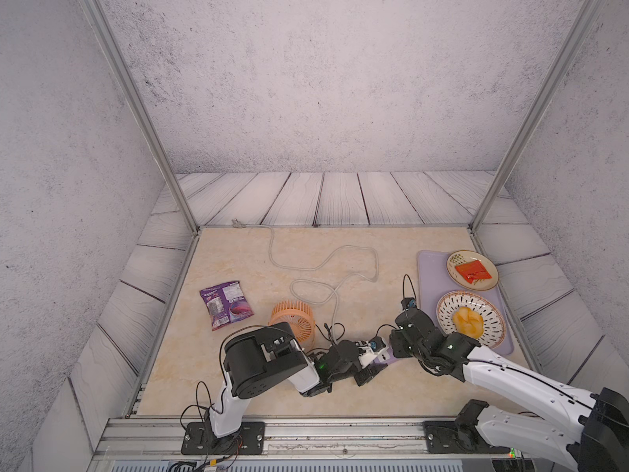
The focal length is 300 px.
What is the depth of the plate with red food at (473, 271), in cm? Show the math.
Opposite edges: (448, 271), (498, 271)
Real size ≈ 17.1 cm
Apparent size = 498 - 448 = 50 px
Distance = focal length * real size / apparent size = 300 * 17.1 / 50 = 102.6 cm
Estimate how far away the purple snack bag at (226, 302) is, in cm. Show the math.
Opposite edges: (207, 309), (246, 295)
Real size ≈ 13.0 cm
Apparent size = sqrt((246 - 207)^2 + (309 - 295)^2) = 41 px
Distance = focal length * real size / apparent size = 300 * 13.0 / 41 = 95.1 cm
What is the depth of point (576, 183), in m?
0.779
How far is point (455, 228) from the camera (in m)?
1.245
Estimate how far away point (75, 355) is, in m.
0.665
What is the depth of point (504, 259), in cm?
107.9
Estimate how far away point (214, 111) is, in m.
0.917
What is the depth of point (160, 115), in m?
0.922
